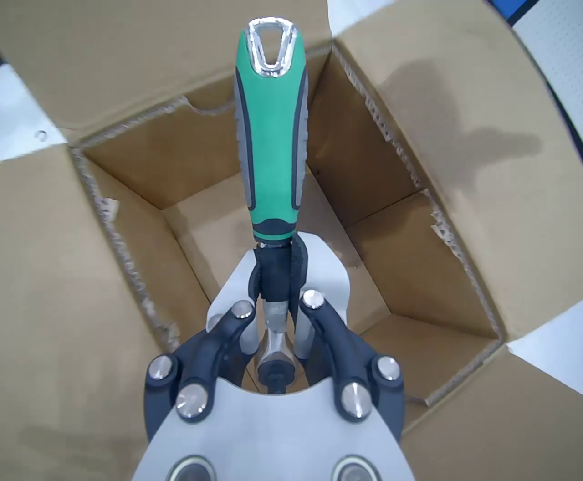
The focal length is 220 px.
Estimate the camera's range to the spot at <219, 30>. Answer in a sentence.
Measured from the camera, the spot at <219, 30> is 14.6 centimeters away.
Camera distance of the ratchet wrench at <273, 136>? Answer in a sentence.
The ratchet wrench at <273, 136> is at a depth of 8.5 centimeters.
Who's farther from the camera here, the spot at <232, 214> or the spot at <442, 289>? Answer in a sentence.
Between the spot at <232, 214> and the spot at <442, 289>, the greater distance from the camera belongs to the spot at <232, 214>.
Between the spot at <142, 401> and the spot at <157, 362>, what's closest to the camera? Answer in a sentence.
Out of the spot at <142, 401> and the spot at <157, 362>, closest to the camera is the spot at <157, 362>.
need distance the ratchet wrench at <273, 136> to the spot at <434, 94>
Answer in a sentence.
Measured point to point, the ratchet wrench at <273, 136> and the spot at <434, 94> are 16.9 centimeters apart.
